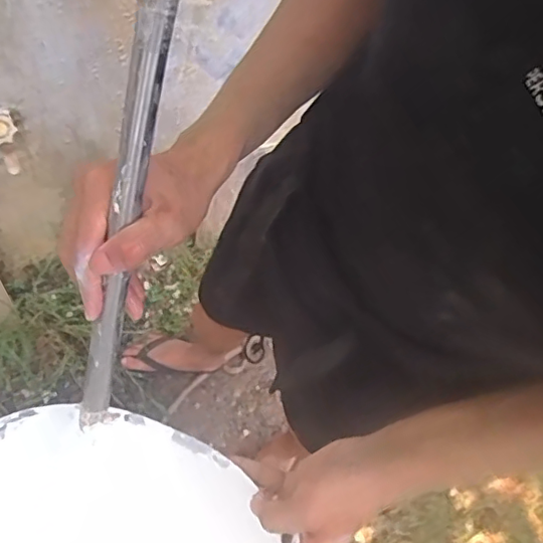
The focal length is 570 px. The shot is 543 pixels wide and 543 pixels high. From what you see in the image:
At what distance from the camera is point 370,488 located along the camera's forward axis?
397mm

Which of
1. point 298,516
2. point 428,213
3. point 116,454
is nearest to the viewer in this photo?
point 428,213

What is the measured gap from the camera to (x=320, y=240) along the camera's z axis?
458 mm

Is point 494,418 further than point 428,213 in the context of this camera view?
Yes

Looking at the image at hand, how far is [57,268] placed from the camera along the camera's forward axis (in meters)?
1.301

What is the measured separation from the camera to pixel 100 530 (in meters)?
0.450

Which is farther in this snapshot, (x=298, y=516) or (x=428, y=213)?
(x=298, y=516)

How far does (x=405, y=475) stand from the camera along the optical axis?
0.398m

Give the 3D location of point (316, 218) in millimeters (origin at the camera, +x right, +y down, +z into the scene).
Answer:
(34, -42, 455)

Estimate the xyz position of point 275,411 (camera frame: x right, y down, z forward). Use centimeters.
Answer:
(0.4, 33.7, 141.8)

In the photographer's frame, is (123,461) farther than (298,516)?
Yes

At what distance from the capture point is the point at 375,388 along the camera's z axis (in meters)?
0.479

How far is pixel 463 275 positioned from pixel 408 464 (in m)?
0.147

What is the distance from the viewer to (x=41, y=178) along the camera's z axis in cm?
101.0

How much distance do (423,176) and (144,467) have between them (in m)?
0.318

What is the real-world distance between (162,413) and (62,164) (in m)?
0.627

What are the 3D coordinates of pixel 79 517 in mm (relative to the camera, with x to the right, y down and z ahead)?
(-151, 193, 447)

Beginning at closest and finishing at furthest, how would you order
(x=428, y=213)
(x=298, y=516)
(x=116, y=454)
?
1. (x=428, y=213)
2. (x=298, y=516)
3. (x=116, y=454)

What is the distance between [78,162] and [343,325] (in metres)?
0.749

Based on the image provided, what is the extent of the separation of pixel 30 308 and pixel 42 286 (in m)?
0.071

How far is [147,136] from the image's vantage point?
0.303 meters

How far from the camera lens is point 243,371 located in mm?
1433

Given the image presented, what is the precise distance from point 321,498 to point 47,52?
700 mm
